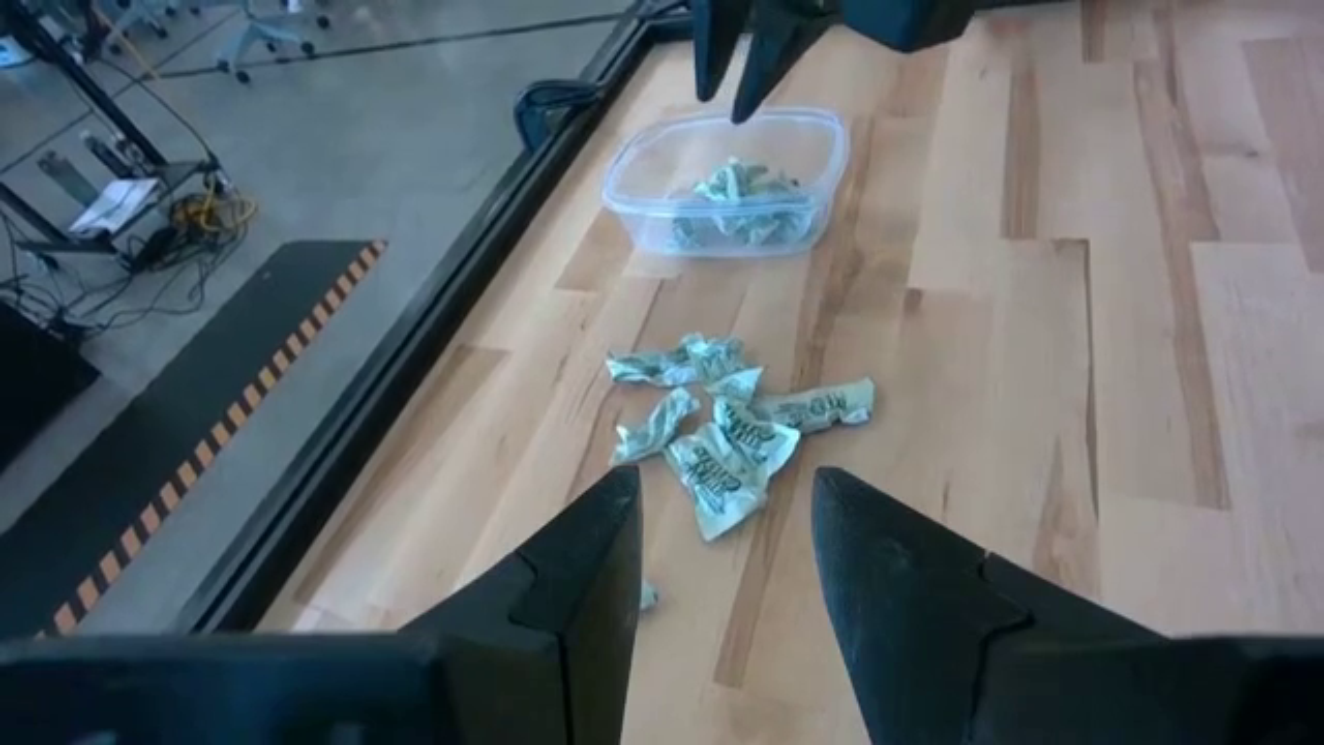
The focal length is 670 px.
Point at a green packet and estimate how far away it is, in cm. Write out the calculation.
Pixel: (811, 410)
Opposite edges: (765, 418), (873, 399)
Span in the image = √((873 − 765)² + (418 − 399)²) = 110 px
True span ≈ 5.1 cm
Distance = focal length × true span ÷ span in the image = 670 × 5.1 ÷ 110 = 31.1 cm
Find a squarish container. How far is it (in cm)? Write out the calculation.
Pixel: (793, 141)
Opposite edges: (605, 183), (836, 183)
Span in the image = 836 − 605 = 231 px
True span ≈ 14.5 cm
Distance = focal length × true span ÷ span in the image = 670 × 14.5 ÷ 231 = 42.1 cm
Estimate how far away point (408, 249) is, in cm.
215.6
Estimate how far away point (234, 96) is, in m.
3.499
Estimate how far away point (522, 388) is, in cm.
38.7
